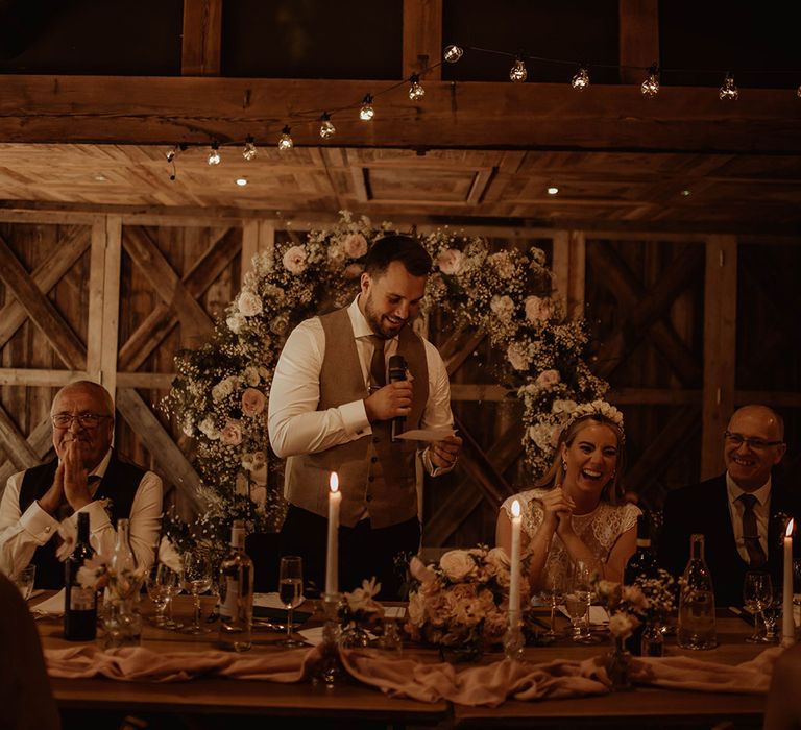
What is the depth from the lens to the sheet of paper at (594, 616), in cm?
267.2
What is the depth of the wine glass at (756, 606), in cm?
252.9
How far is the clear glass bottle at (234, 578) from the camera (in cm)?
224.0
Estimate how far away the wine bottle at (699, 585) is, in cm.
241.2
